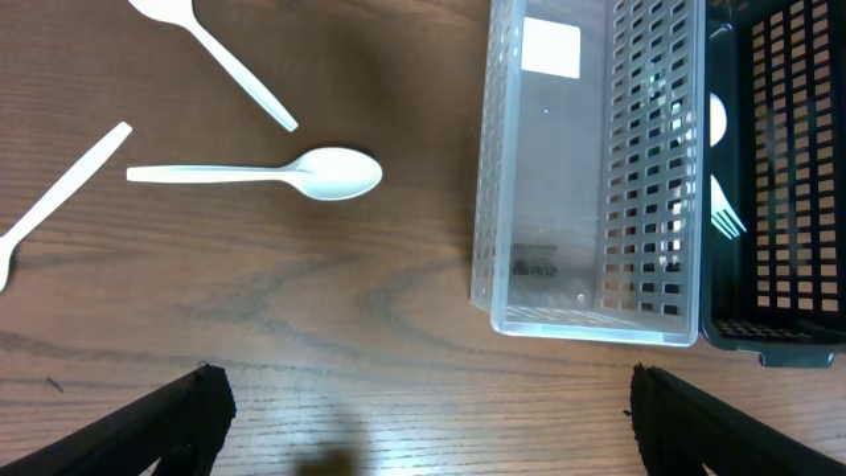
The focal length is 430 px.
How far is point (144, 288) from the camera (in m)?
0.28
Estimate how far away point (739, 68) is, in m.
0.38
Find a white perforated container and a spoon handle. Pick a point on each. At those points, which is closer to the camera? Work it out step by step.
White perforated container: at (586, 257), depth: about 34.0 cm
Spoon handle: at (235, 70), depth: about 29.9 cm
Comparison: 29.9 < 34.0
Closer to the camera: spoon handle
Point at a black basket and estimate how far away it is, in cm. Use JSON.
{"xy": [773, 270], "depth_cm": 33.4}
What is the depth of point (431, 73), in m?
0.33
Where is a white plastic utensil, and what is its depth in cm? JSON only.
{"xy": [95, 158], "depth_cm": 27.8}
